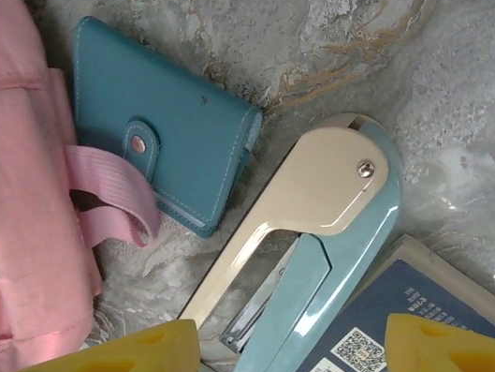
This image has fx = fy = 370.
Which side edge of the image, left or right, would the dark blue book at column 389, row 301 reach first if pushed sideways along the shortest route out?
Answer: Right
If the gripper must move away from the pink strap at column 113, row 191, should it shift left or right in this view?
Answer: Right
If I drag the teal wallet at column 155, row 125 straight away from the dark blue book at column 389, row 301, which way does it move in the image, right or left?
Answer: Left
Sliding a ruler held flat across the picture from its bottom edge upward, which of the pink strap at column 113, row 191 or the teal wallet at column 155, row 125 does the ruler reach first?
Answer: The pink strap
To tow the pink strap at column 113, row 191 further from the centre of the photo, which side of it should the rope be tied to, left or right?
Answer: Left
